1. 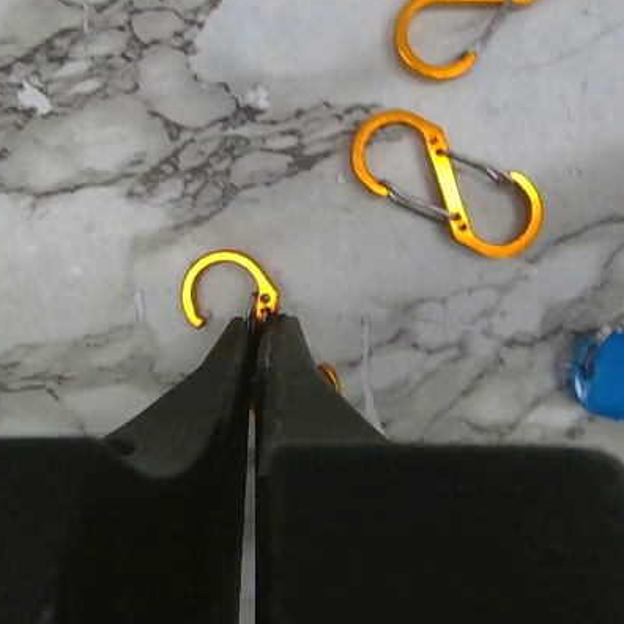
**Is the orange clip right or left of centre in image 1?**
right

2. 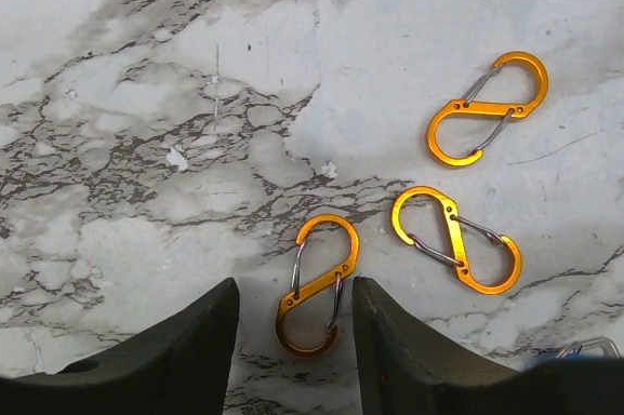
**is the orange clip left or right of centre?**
right

